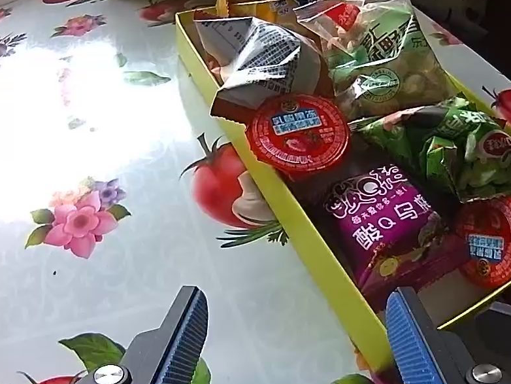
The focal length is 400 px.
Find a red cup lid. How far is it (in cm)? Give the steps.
Location: (300, 133)
Endpoints: (247, 134), (349, 134)
Size in the image = 349 − 247 = 102 px
Real size ≈ 4.7 cm
Distance from the camera = focal length × real size / size in the image = 400 × 4.7 / 102 = 18.4 cm
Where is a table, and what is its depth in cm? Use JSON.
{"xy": [22, 161], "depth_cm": 21.4}
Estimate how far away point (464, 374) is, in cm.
7.6
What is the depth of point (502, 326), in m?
0.12
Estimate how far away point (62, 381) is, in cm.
13.6
